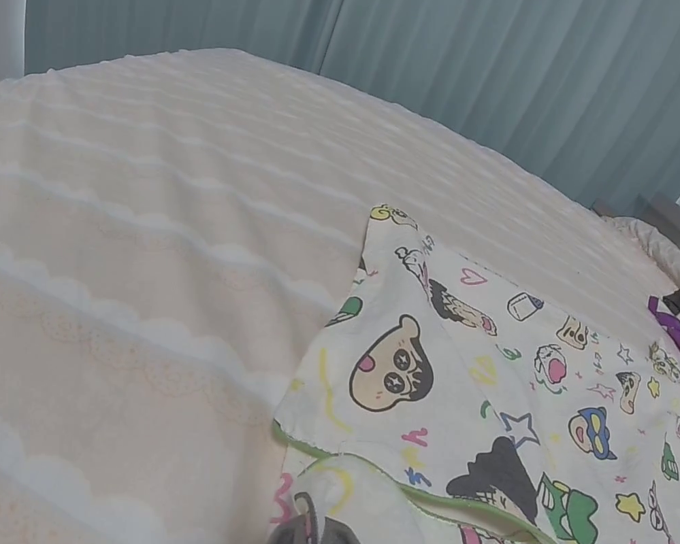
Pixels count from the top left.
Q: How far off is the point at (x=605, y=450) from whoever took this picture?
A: Around 8 inches.
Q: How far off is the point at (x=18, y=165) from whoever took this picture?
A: Around 8 inches.
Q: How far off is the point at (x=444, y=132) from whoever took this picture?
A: Around 39 inches.
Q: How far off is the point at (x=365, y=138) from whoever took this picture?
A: Around 22 inches.
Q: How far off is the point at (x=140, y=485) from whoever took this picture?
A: Around 4 inches.
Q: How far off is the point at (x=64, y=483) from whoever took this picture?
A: Around 3 inches.
